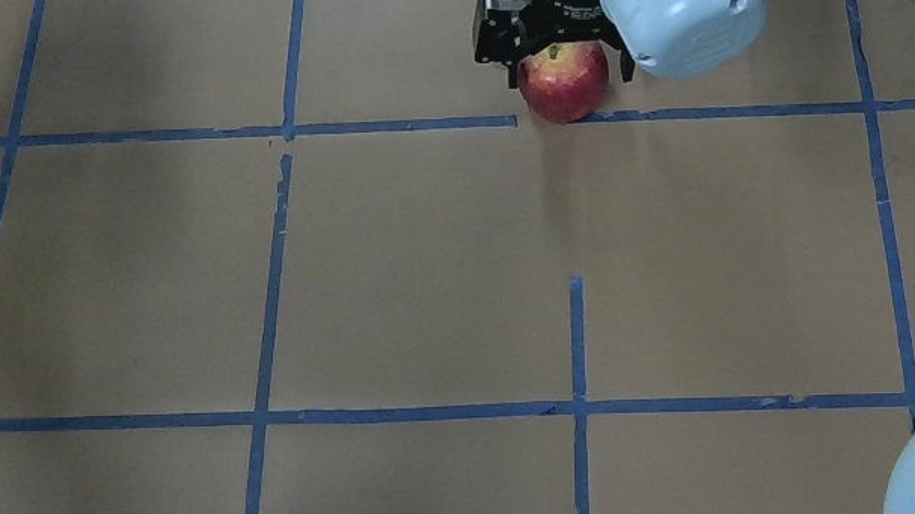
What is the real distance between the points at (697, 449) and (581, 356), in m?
0.109
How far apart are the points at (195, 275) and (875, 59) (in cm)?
59.1
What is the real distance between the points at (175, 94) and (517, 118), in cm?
29.9
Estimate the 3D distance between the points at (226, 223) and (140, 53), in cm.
19.3
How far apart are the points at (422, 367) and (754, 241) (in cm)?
27.6
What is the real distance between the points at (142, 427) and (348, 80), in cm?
32.1
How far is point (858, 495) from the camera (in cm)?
74.9
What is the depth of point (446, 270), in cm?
83.4
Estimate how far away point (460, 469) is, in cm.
77.2
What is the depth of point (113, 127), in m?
0.900
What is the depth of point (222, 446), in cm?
78.8
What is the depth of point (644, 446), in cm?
77.0
